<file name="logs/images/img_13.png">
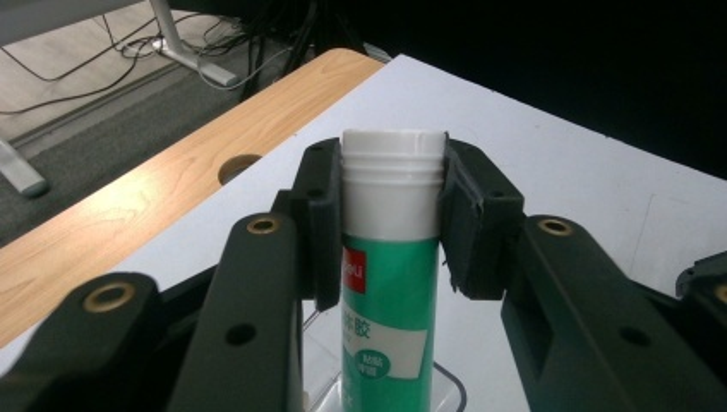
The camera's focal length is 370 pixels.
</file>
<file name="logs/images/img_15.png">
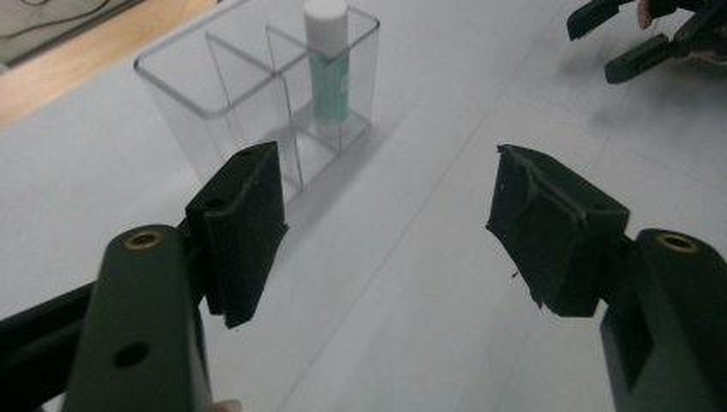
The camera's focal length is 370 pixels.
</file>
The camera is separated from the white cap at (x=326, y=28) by 21.0cm.
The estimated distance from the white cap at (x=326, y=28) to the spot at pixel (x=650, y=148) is 27.1cm.
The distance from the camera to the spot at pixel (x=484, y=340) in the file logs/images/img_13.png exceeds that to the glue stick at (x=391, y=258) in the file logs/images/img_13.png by 13.6cm.
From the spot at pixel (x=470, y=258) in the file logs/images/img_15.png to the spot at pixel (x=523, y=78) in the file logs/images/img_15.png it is 19.8cm.
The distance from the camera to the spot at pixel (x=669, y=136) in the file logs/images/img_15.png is 30.3cm.
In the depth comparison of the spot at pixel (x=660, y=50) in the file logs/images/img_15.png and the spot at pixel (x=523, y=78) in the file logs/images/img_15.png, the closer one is the spot at pixel (x=660, y=50) in the file logs/images/img_15.png.
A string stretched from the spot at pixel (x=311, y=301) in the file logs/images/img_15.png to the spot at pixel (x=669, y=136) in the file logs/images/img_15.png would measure 31.7cm.
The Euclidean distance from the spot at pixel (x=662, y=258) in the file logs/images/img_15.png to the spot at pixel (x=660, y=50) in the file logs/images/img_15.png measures 28.8cm.
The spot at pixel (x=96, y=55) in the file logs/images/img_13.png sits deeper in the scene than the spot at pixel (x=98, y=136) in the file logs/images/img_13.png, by 31.6cm.
